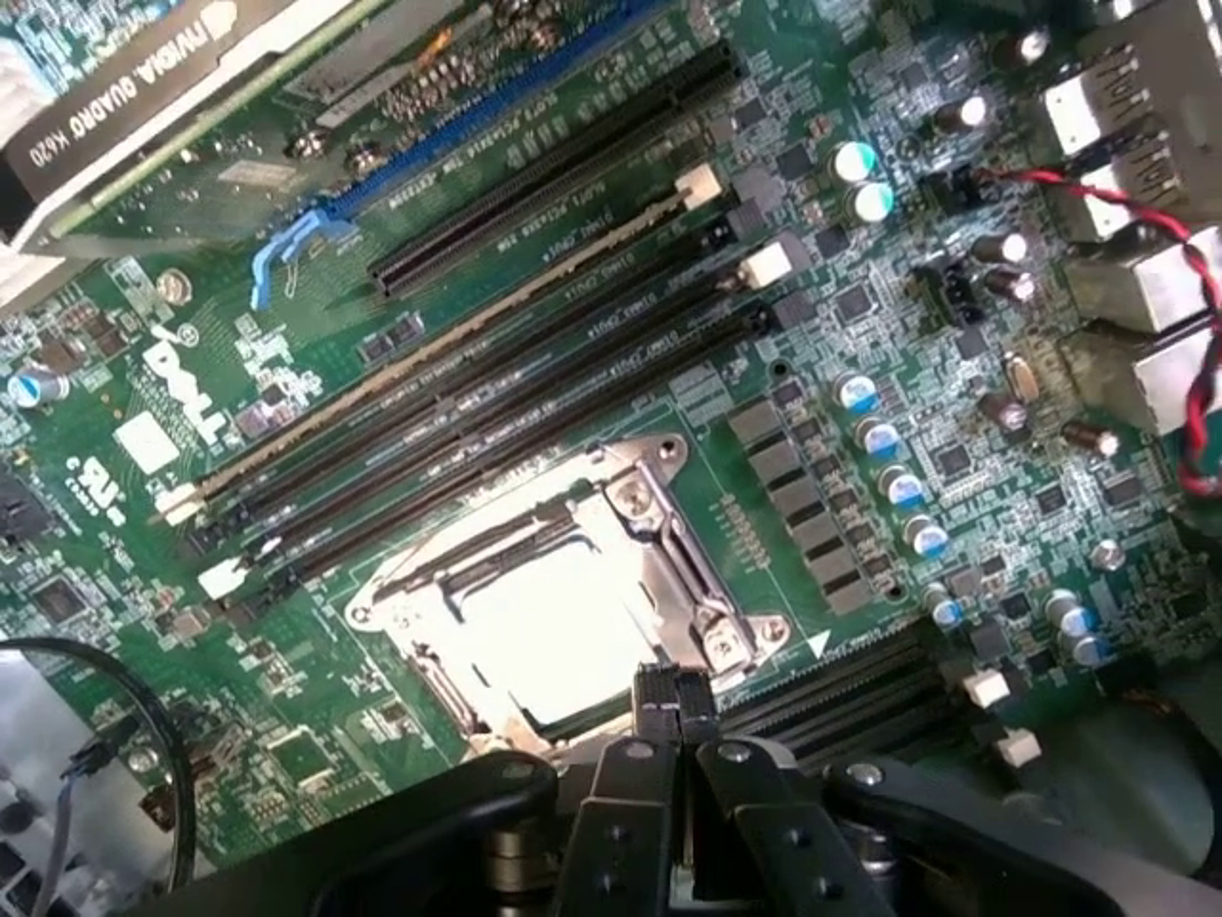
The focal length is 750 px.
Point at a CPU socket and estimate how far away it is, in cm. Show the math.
Position in the image: (527, 610)
Opposite edges: (496, 496), (626, 723)
Size in the image = √((626 - 496)² + (723 - 496)²) = 262 px
True size ≈ 6.9 cm
Distance from the camera = focal length × true size / size in the image = 750 × 6.9 / 262 = 19.8 cm
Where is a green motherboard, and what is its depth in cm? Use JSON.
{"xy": [184, 377], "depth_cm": 18.4}
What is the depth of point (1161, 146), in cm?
14.1
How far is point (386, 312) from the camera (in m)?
0.176
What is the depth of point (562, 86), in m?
0.159
